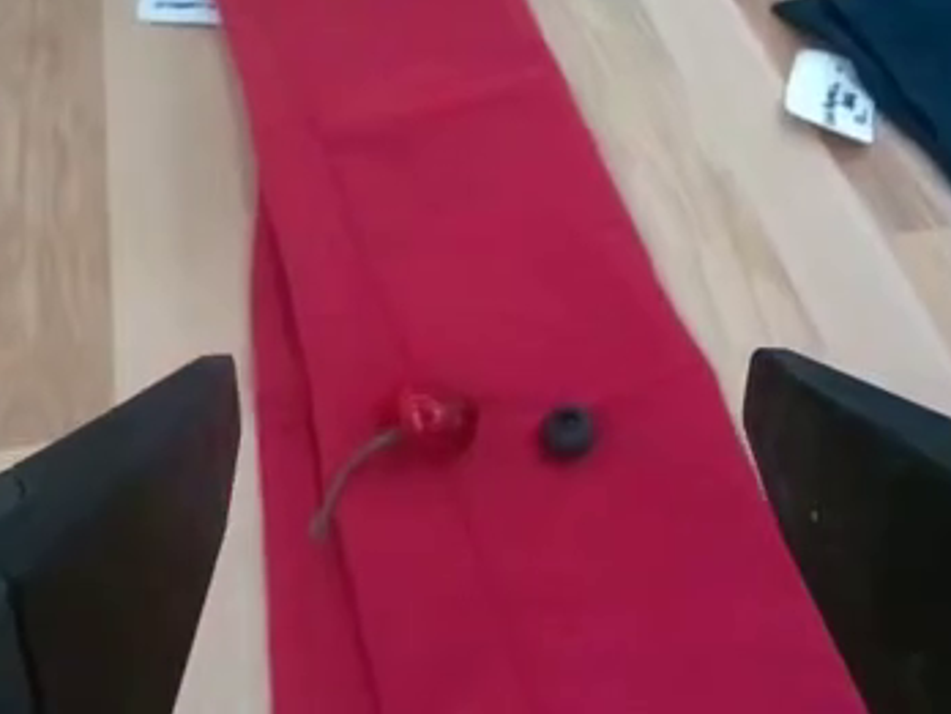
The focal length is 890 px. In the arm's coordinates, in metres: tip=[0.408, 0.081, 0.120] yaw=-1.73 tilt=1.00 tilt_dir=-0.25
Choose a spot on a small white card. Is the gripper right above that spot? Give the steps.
Small white card: pixel (829, 102)
Spot straight below the gripper: (383, 621)
Error right in the image ≈ 0.175 m
Error up in the image ≈ 0.198 m
Image right, in the arm's axes = (cos(yaw), sin(yaw)) = (cos(-1.73), sin(-1.73)) = (-0.159, -0.987)
Image up, in the arm's axes = (-sin(yaw), cos(yaw)) = (0.987, -0.159)
Move = error right × image right + error up × image up = 0.175 × (-0.159, -0.987) + 0.198 × (0.987, -0.159) = (0.168, -0.204) m
Goal = tip + move = (0.408, 0.081) + (0.168, -0.204) = (0.576, -0.123) m
Length of the move = √(0.168² + (-0.204)²) = 0.264 m
Lined up (within 0.02 m)? 0.264 ≥ 0.02, so no
